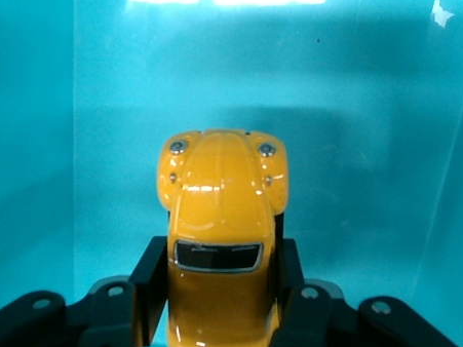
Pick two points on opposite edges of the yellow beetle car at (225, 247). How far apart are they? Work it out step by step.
Physical span ≈ 3.6 cm
Edges: (167, 247), (274, 247)
Apparent span = 274 − 167 = 107 px
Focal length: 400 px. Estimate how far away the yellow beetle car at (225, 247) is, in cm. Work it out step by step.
Distance from the camera = focal length × physical span / apparent span = 400 × 3.6 / 107 = 13.5 cm
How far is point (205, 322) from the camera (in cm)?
13.2
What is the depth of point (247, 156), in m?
0.141
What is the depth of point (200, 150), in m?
0.143
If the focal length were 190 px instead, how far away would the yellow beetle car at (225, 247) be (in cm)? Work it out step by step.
Distance from the camera = focal length × physical span / apparent span = 190 × 3.6 / 107 = 6.4 cm
